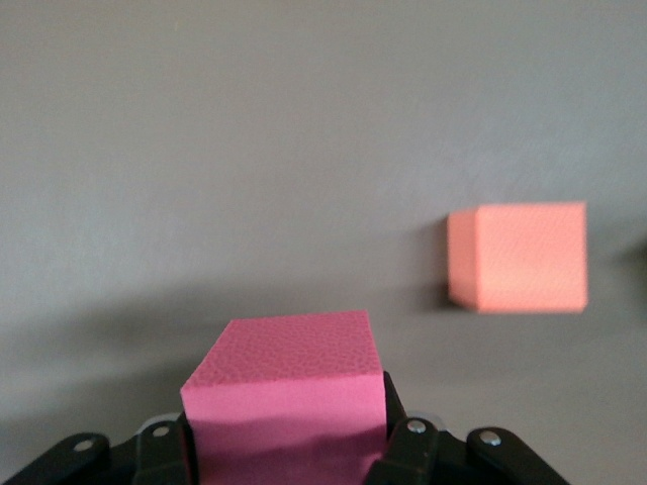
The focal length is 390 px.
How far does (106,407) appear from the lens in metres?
0.296

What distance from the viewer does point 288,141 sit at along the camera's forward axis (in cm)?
28.7

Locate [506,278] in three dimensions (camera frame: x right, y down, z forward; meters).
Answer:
(0.103, 0.019, 0.221)

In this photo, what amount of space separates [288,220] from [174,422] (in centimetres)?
18.7

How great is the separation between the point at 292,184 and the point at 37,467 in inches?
8.67

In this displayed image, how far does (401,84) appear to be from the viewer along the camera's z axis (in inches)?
11.08

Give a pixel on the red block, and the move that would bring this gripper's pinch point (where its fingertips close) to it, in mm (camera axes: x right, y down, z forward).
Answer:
(288, 389), offset (0, -19, -55)

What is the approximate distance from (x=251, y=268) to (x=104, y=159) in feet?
0.457

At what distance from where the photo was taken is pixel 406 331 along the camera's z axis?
11.17 inches

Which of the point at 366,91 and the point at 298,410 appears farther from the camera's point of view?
the point at 366,91

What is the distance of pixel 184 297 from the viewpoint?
29.3 centimetres

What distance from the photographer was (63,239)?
0.973 feet

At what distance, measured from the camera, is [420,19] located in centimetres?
28.0

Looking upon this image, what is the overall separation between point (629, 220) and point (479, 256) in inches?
5.44

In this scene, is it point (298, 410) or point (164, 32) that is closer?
point (298, 410)

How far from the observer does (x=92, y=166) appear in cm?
29.5

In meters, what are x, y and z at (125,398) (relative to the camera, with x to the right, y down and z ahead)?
(-0.152, 0.118, 0.295)
